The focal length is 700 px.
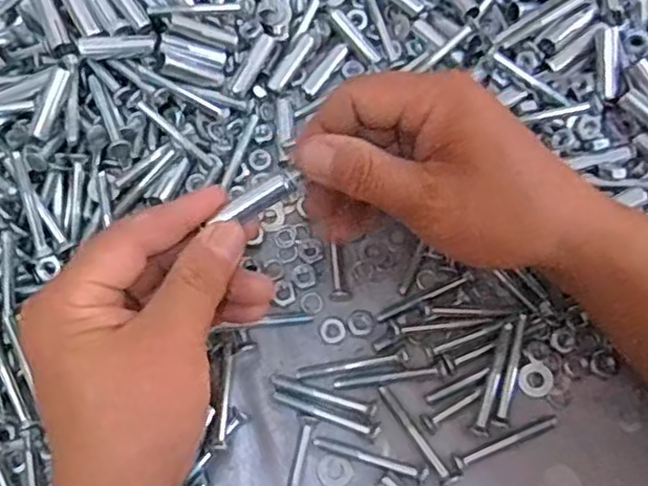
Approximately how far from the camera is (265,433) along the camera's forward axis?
13.74 inches

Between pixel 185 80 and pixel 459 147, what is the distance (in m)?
0.173

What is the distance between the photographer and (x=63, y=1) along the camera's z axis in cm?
37.6

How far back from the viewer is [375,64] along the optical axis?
0.412 m

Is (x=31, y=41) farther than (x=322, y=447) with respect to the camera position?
Yes

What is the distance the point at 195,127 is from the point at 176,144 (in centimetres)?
1.6

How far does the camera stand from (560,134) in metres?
0.390

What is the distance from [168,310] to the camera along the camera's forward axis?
27.0cm

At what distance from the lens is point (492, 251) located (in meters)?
0.296

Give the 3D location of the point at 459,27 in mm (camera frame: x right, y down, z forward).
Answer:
(79, -126, 407)

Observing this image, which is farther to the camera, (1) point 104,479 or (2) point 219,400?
(2) point 219,400

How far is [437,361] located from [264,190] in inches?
4.98

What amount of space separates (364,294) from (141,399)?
0.146m

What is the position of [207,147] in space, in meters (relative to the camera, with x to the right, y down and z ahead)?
(-0.066, -0.054, 0.392)

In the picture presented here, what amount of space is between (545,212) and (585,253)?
0.086 ft

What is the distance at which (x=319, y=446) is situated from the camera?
1.129ft

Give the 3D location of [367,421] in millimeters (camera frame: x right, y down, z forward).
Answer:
(21, 87, 343)

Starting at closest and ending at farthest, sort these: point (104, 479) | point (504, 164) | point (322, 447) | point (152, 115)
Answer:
point (104, 479) < point (504, 164) < point (322, 447) < point (152, 115)

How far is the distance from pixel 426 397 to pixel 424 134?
13.5 cm

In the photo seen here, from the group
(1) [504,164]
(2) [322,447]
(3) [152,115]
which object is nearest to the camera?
(1) [504,164]

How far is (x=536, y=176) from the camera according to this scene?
291mm

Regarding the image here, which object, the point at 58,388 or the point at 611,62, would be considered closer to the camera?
the point at 58,388

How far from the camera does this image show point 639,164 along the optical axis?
383 mm
